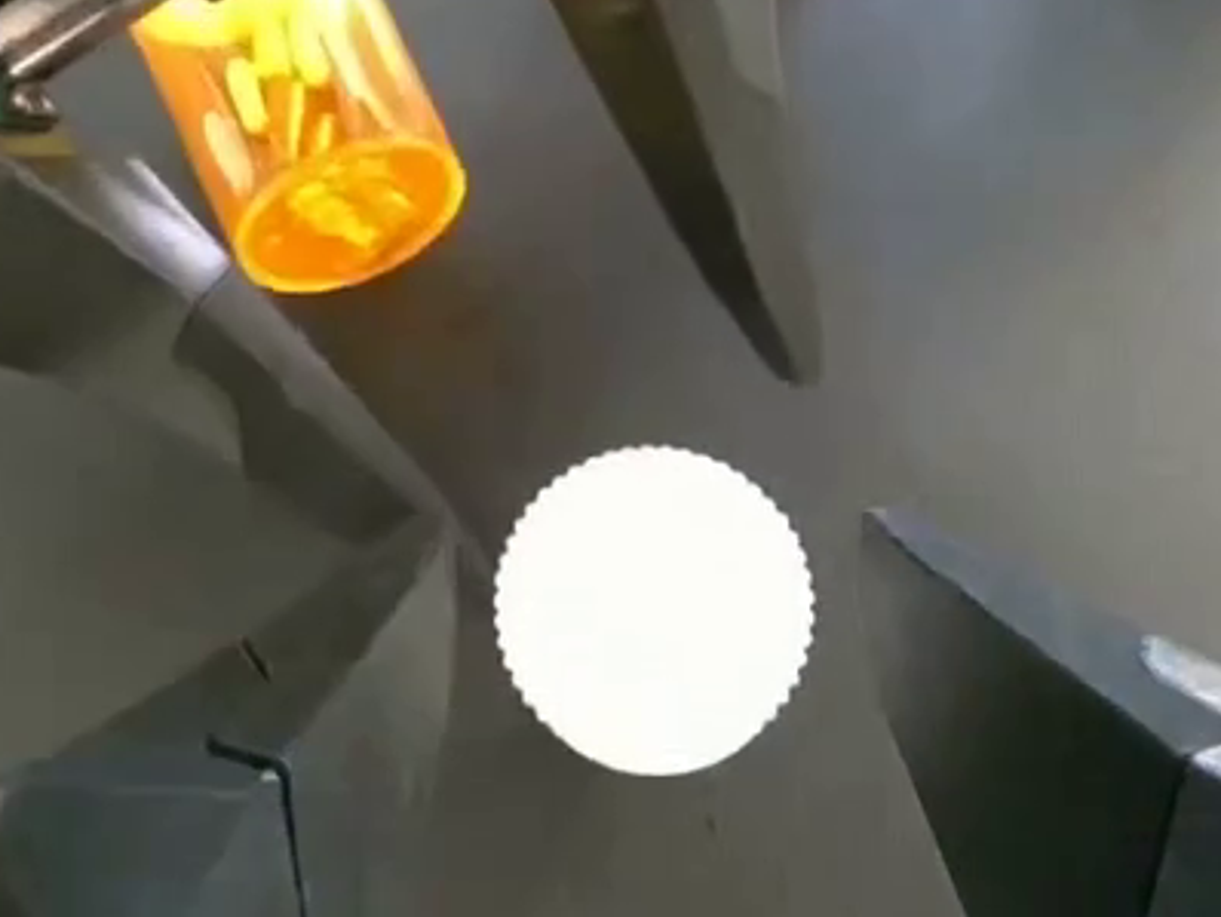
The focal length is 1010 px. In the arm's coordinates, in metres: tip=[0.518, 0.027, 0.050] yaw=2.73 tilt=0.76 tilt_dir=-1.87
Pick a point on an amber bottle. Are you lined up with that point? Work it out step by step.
Amber bottle: pixel (302, 111)
Spot straight below the gripper: (692, 647)
Offset right in the image ~ -0.057 m
Offset up in the image ~ 0.078 m
Image right, in the arm's axes = (cos(yaw), sin(yaw)) = (cos(2.73), sin(2.73)) = (-0.916, 0.400)
Image up, in the arm's axes = (-sin(yaw), cos(yaw)) = (-0.400, -0.916)
Move = offset right * image right + offset up * image up = -0.057 * (-0.916, 0.400) + 0.078 * (-0.400, -0.916) = (0.021, -0.094) m
Goal = tip + move = (0.518, 0.027) + (0.021, -0.094) = (0.539, -0.067) m
Length of the move = sqrt(0.021**2 + (-0.094)**2) = 0.096 m
Lined up (within 0.02 m)? 0.096 >= 0.02, so no
